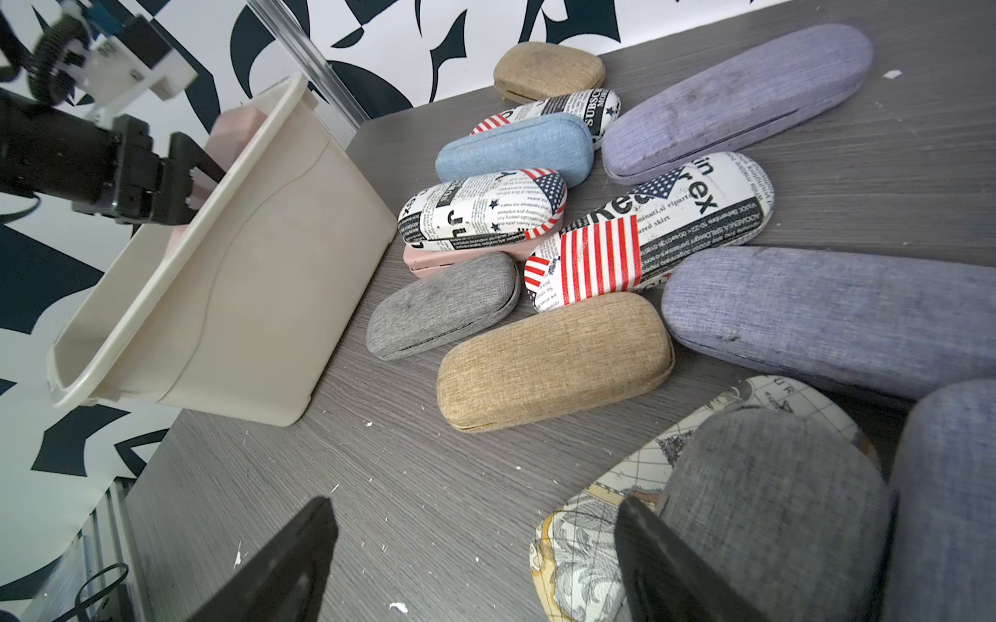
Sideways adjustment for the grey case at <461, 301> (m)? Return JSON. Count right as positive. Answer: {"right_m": -0.016}
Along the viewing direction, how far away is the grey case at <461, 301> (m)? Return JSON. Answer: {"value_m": 0.271}
